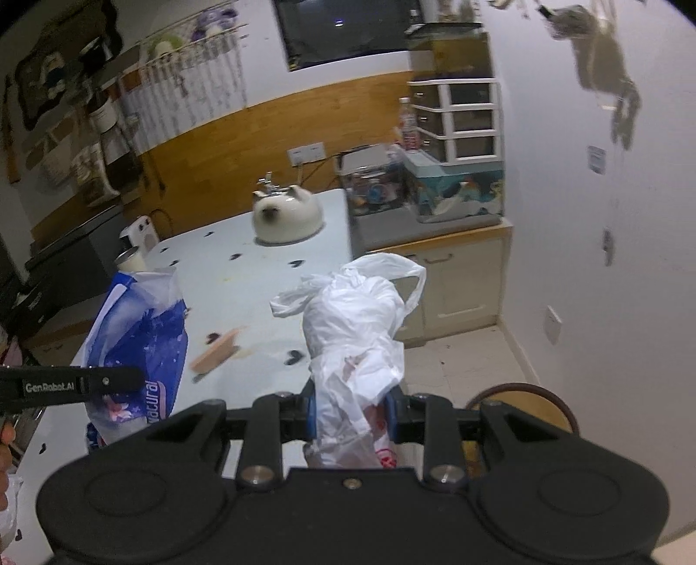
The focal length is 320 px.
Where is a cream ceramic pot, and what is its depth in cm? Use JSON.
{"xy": [288, 214], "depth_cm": 68.3}
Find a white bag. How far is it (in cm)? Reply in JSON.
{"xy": [353, 308], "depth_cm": 14.2}
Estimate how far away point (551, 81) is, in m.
0.542
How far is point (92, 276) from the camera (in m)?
1.292
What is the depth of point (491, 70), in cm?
77.8
